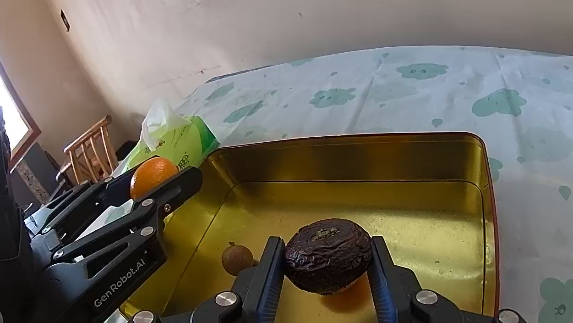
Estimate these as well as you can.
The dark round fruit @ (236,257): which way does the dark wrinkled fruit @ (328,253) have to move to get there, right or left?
Left.

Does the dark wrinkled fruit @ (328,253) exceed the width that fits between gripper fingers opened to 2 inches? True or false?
False.

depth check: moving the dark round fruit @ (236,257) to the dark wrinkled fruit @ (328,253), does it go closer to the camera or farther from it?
Closer.

